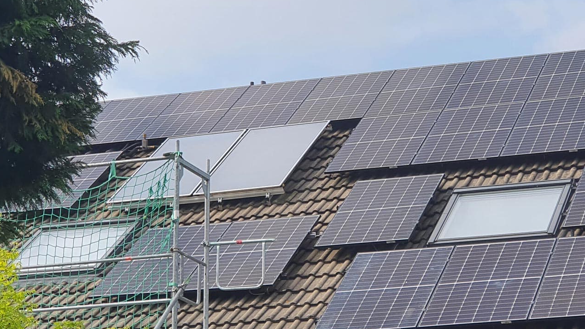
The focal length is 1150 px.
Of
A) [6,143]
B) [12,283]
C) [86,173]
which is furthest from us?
[86,173]

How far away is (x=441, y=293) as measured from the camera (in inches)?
529

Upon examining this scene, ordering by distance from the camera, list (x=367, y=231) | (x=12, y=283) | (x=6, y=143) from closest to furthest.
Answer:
(x=6, y=143)
(x=12, y=283)
(x=367, y=231)

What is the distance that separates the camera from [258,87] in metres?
21.1

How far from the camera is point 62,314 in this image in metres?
15.4

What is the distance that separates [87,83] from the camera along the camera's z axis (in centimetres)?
927

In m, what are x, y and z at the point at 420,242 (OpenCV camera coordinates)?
(1.66, 1.01, 14.84)

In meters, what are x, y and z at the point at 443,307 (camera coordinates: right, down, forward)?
(1.76, 1.66, 13.23)

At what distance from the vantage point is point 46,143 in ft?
29.5

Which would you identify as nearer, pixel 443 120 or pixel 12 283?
pixel 12 283

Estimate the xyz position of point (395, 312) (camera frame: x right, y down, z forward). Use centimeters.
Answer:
(121, 174, 1339)

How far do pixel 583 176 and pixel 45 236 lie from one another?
7.55 m

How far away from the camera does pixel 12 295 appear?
11141mm

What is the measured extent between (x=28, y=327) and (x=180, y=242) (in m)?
2.50

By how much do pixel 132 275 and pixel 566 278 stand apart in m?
5.60

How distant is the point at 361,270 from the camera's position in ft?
47.2

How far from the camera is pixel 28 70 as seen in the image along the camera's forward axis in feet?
29.2

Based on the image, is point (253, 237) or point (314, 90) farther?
point (314, 90)

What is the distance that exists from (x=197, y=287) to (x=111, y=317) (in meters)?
1.28

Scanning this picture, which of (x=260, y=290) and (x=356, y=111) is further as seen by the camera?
(x=356, y=111)

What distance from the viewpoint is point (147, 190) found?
55.7ft

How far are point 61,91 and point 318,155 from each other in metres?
8.86

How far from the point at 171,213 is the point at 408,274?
4.35 meters
